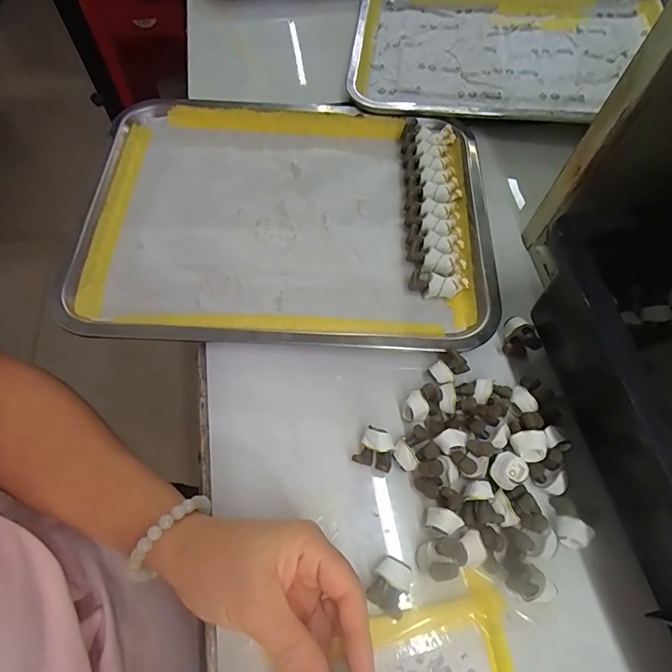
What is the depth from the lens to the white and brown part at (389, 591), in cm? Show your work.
Opposite edges: (402, 561), (382, 611)
Physical size parallel to the image plane ≈ 3.3 cm
Size in the image = √((402 − 382)² + (611 − 561)²) = 54 px
Focal length ≈ 430 px
Distance = focal length × physical size / size in the image = 430 × 3.3 / 54 = 26.3 cm
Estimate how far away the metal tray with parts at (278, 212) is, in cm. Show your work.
Opposite edges: (58, 287), (501, 304)
Physical size parallel to the image plane ≈ 39.5 cm
Size in the image = √((501 − 58)² + (304 − 287)²) = 443 px
Distance = focal length × physical size / size in the image = 430 × 39.5 / 443 = 38.3 cm
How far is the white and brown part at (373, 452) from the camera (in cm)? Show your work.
Opposite edges: (381, 429), (367, 466)
Physical size parallel to the image plane ≈ 2.7 cm
Size in the image = √((381 − 367)² + (466 − 429)²) = 40 px
Distance = focal length × physical size / size in the image = 430 × 2.7 / 40 = 29.0 cm
